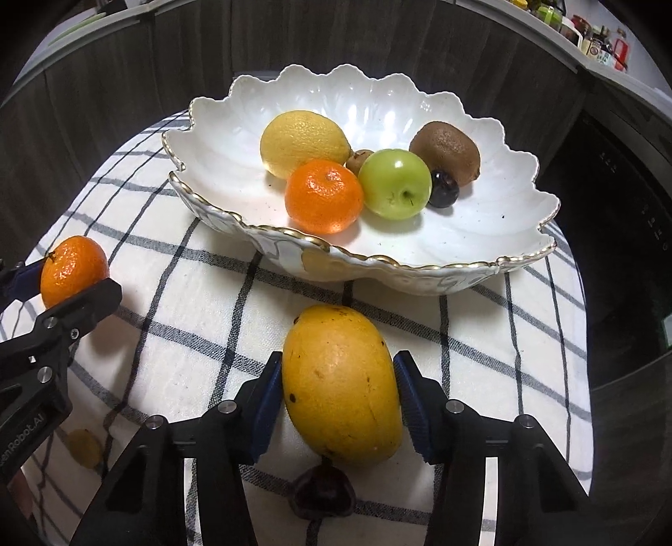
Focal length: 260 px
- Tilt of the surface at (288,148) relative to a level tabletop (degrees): 57
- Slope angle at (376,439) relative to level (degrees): 28
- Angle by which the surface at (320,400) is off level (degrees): 24
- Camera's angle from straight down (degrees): 34
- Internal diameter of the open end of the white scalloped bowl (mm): 267
